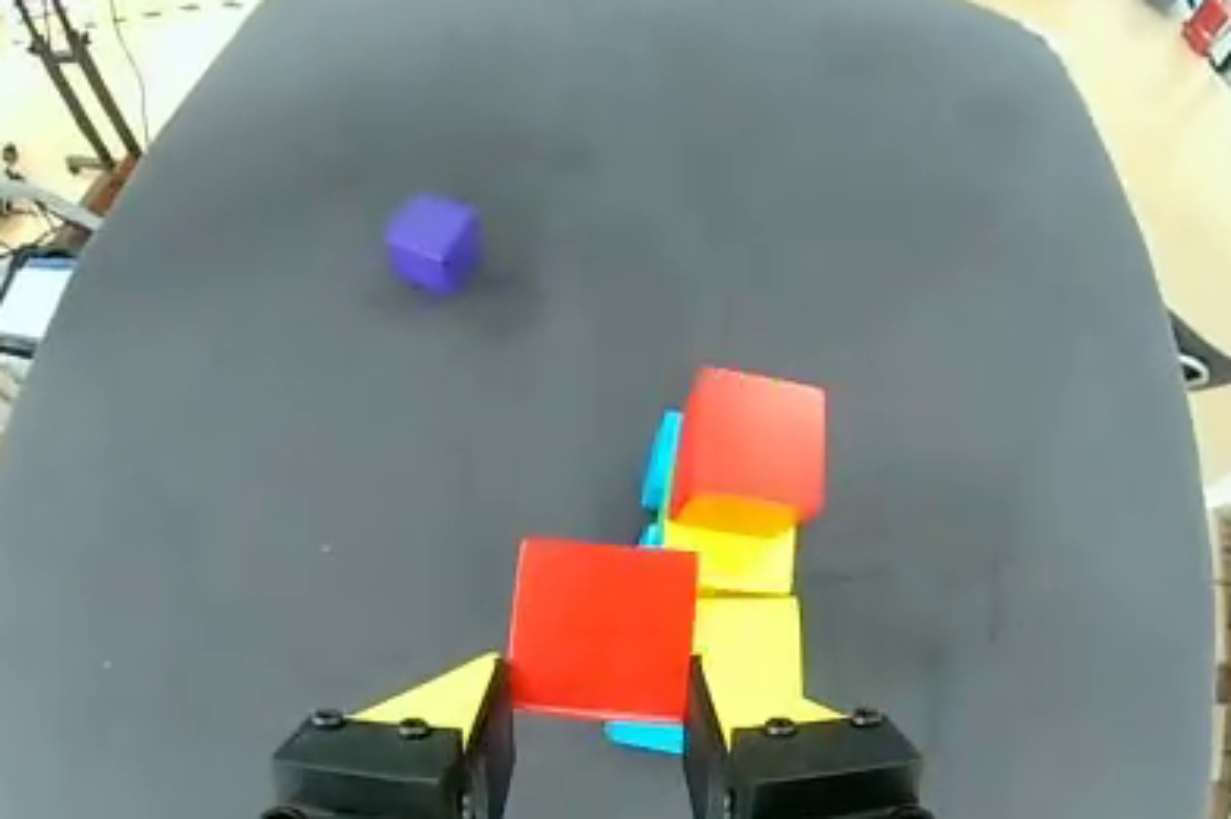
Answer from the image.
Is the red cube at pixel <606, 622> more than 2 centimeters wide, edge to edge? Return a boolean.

true

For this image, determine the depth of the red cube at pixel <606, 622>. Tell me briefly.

The red cube at pixel <606, 622> lies at roughly 10.7 centimeters from the camera.

